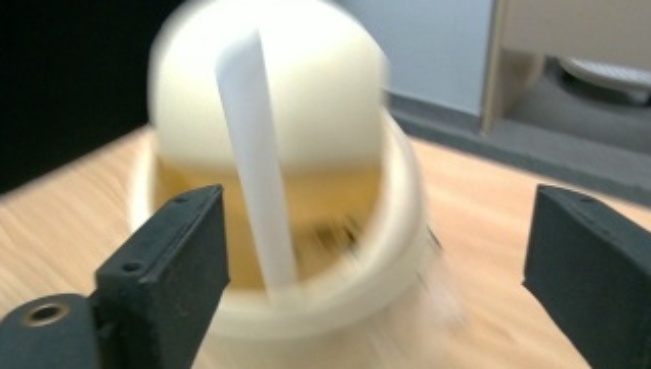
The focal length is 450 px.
What is the Euclidean distance between point (609, 194) and point (160, 168) (meters)? Just the number.
1.42
Which is further into the scene, point (276, 282) or point (160, 168)?
point (160, 168)
Judging from the image, how far is point (452, 72) from point (35, 100) (meters)? Just the number.
1.33
Given point (609, 194) and point (584, 147), return the one closer to the camera.
point (609, 194)
Does point (452, 72) fall at a range of less than 2m from the camera? True or false?
True.
Estimate the camera's range to point (515, 164). Report lengths in meters. Just the number.
1.45
dist point (276, 282) to point (584, 147) (meters)? Just the number.
1.61
